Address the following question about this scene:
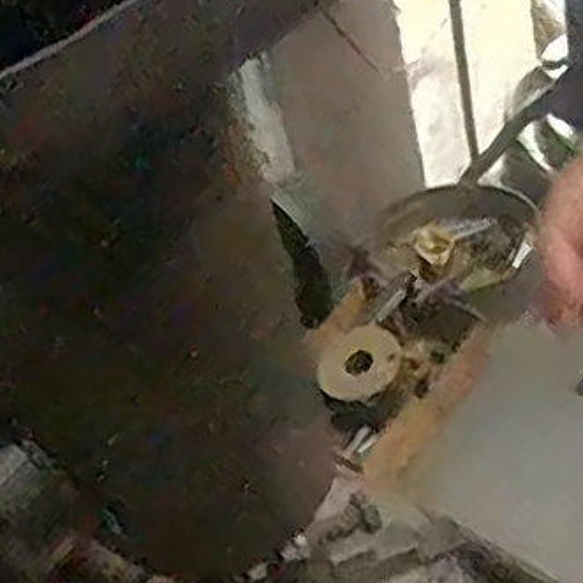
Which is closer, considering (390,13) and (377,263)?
(377,263)

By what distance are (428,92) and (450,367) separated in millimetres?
690

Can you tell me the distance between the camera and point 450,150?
1.450 m

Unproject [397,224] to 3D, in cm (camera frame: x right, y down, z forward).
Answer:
(10.1, -6.4, 94.3)

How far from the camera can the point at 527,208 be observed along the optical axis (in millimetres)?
897

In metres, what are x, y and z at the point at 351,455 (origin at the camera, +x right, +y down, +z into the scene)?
(0.044, 0.119, 0.735)

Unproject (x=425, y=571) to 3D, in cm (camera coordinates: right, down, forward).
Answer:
(6.5, 13.5, 49.1)

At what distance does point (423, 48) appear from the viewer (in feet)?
4.413

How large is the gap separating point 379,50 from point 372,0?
0.078 m

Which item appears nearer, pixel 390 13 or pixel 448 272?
pixel 448 272

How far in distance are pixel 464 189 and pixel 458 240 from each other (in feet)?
0.179

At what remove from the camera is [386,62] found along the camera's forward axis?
136.2 cm

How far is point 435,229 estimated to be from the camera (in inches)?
36.11

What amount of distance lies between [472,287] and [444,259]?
0.140 feet

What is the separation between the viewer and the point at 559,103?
3.363ft

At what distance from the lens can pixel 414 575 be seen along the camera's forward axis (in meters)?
0.490

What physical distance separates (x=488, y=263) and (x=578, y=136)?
6.58 inches

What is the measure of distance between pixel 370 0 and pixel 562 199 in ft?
3.311

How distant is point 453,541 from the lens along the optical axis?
0.506m

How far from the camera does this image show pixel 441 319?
80.1 cm
